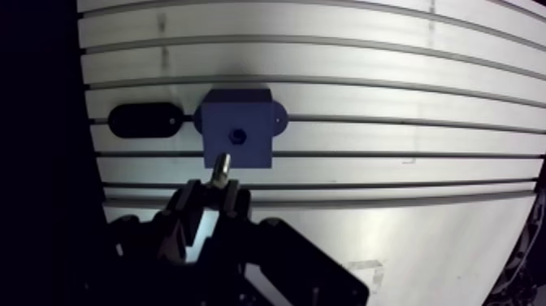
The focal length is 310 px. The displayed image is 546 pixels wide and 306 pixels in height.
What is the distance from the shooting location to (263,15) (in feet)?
1.115

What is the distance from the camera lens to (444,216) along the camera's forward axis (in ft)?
1.511

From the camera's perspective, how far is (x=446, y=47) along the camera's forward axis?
356 millimetres

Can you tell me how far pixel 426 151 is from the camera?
0.420 m

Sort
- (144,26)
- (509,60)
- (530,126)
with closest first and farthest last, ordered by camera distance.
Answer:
(144,26) < (509,60) < (530,126)

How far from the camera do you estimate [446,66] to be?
1.204 ft

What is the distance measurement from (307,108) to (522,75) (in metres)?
0.372

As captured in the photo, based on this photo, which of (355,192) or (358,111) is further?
(355,192)

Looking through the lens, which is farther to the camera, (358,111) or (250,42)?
(358,111)

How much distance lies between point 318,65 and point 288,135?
0.098m

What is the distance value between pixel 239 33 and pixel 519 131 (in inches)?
19.27

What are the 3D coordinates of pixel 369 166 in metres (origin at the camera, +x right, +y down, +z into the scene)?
(0.141, 0.007, 0.427)

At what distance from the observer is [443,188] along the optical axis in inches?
17.71

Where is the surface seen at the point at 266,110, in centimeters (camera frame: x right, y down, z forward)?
(-0.4, -5.2, 31.7)

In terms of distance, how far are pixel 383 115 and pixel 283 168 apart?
15.4cm

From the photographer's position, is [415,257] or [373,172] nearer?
[373,172]

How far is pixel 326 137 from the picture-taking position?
1.336 feet

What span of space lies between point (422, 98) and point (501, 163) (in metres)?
0.222

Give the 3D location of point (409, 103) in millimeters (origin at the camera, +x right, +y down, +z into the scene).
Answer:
(190, -79, 390)

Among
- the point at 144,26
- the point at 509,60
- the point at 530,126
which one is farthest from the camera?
the point at 530,126

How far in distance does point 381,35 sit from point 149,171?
0.361 metres

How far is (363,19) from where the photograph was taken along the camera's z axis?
343mm

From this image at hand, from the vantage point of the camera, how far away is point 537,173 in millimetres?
449
